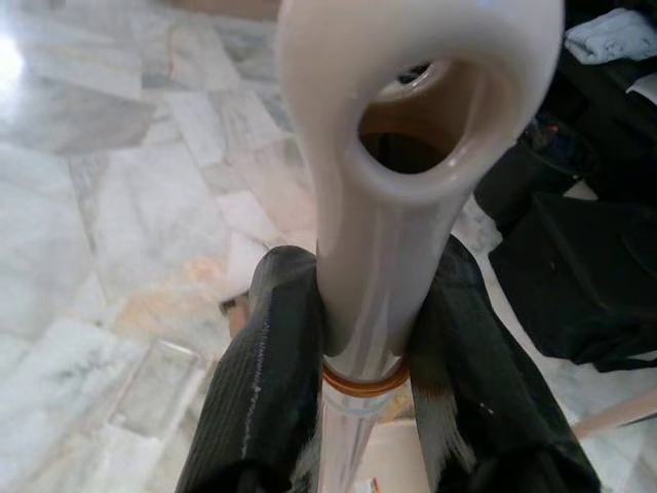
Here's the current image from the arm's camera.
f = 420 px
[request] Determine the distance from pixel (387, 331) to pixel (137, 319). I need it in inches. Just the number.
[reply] 35.6
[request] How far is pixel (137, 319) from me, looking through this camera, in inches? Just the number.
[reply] 34.3
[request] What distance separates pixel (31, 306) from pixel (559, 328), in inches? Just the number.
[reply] 46.5
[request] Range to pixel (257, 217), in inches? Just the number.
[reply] 44.2
